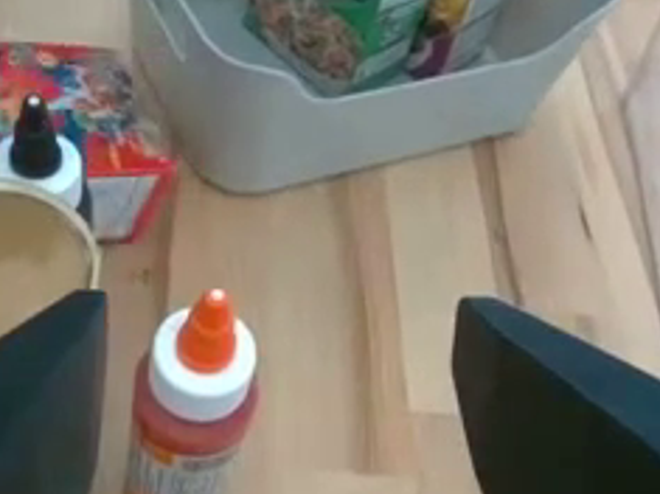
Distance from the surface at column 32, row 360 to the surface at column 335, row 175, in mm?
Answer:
The distance is about 335 mm.
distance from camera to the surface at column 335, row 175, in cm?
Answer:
41.4 cm or so.
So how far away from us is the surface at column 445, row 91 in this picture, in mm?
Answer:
Maybe 397 mm.
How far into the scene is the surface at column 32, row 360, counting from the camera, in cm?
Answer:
About 8.2 cm from the camera.
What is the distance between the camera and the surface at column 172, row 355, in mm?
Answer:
That's 234 mm.
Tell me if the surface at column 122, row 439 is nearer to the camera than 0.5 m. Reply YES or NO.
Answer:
YES
